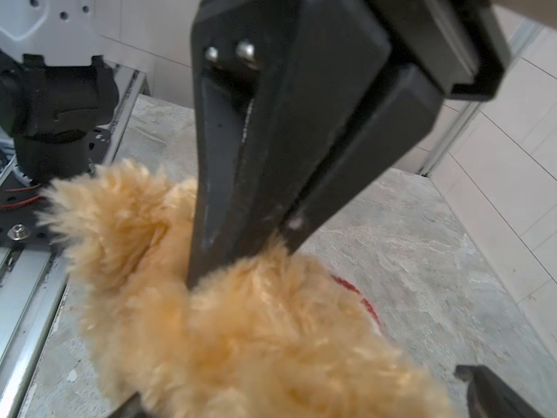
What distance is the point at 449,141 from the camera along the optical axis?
0.781m

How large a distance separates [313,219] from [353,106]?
0.029m

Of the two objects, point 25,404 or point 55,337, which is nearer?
point 25,404

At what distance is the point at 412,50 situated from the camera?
0.063 meters

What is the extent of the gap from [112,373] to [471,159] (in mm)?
846

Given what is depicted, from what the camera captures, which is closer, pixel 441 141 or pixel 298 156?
pixel 298 156

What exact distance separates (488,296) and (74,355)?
621 mm

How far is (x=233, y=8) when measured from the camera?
76 mm

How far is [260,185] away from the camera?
0.225 ft

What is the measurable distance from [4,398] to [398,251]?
1.655 ft

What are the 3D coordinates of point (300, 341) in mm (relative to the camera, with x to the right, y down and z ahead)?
(5, 28, 70)

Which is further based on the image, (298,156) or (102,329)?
(102,329)

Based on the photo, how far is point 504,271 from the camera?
2.001 feet

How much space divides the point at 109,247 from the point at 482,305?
610mm

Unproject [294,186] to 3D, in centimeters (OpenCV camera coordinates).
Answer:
(0.4, -0.5, 7.1)

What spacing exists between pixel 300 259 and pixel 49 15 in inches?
11.85

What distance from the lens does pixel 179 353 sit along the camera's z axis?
0.250ft

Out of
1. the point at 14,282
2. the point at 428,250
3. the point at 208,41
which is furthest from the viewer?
the point at 428,250

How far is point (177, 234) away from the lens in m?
0.101

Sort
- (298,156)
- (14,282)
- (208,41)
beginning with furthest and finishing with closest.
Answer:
(14,282)
(208,41)
(298,156)

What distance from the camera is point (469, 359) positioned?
419 millimetres

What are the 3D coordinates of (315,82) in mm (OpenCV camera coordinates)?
(7, -22, 58)

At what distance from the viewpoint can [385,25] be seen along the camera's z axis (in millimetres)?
58
